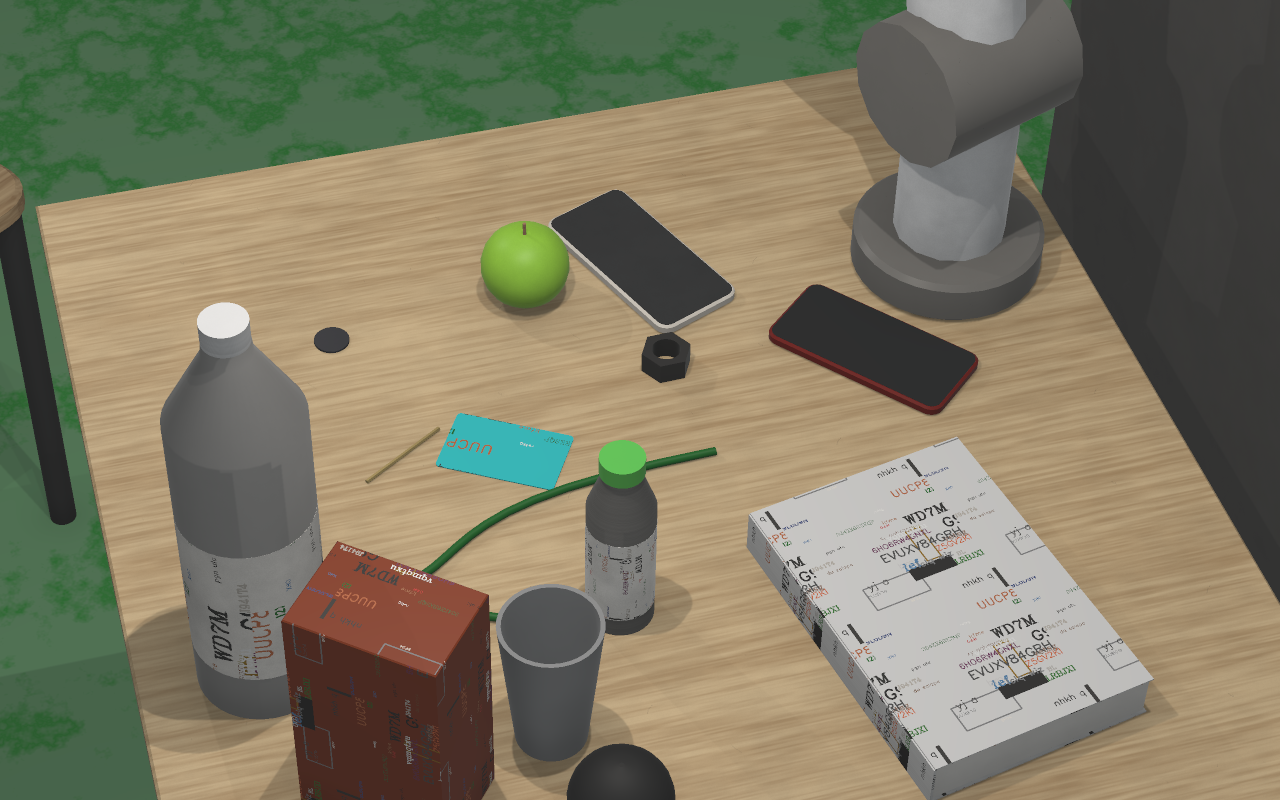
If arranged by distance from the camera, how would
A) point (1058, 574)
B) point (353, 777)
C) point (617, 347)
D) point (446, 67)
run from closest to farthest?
point (353, 777), point (1058, 574), point (617, 347), point (446, 67)

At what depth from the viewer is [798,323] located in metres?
2.065

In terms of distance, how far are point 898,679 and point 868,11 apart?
6.612 ft

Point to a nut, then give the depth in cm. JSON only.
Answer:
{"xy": [665, 348], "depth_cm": 204.5}

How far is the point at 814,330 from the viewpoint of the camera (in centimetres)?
206.1

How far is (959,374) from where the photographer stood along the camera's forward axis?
2031 mm

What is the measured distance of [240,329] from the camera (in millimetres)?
1614

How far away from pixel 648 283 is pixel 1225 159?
43.7cm

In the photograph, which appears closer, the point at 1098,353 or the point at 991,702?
the point at 991,702

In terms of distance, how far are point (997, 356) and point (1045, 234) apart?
0.142 m

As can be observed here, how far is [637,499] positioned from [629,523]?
0.055 ft

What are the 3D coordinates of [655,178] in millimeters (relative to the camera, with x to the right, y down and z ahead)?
(12, -172, 2190)

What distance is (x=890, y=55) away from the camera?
6.460 feet

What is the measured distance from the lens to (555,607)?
1764 millimetres

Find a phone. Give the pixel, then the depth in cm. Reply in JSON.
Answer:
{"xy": [874, 349], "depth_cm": 204.8}

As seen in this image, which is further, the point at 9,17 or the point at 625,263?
the point at 9,17

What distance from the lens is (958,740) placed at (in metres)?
1.765

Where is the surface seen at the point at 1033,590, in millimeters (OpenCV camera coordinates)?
(258, 125, 1853)

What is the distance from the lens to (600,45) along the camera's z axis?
3.628 metres
